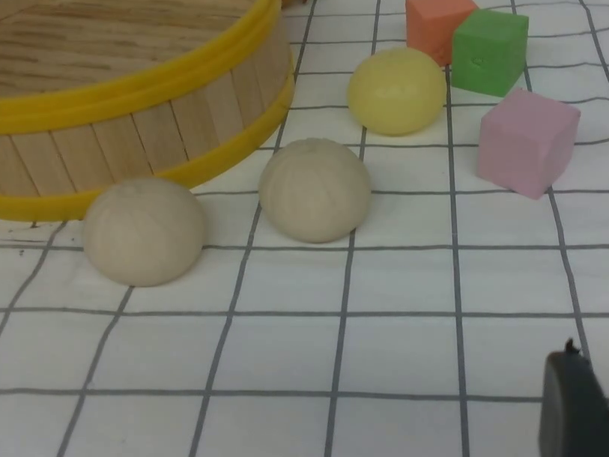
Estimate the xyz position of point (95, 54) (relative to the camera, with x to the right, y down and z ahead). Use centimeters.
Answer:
(-12.2, -10.2, 41.8)

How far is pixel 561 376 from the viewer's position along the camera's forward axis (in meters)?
0.097

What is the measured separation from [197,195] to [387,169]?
9.9cm

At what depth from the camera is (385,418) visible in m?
0.245

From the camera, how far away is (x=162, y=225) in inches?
11.81

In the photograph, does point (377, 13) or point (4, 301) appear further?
point (377, 13)

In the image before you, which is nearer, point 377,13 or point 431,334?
point 431,334

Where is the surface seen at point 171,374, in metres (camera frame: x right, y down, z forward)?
(-0.052, 0.058, 0.275)

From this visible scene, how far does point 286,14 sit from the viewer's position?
19.91 inches

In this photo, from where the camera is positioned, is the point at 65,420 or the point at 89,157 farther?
the point at 89,157

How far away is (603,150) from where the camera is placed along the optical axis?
1.116ft

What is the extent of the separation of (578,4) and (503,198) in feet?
0.723

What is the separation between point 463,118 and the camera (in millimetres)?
378

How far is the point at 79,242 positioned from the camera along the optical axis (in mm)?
342

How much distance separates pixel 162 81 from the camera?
0.318m

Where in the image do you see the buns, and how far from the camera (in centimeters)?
(314,189), 30.2 centimeters

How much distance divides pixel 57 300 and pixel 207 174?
0.096 meters

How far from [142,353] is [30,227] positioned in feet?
0.367
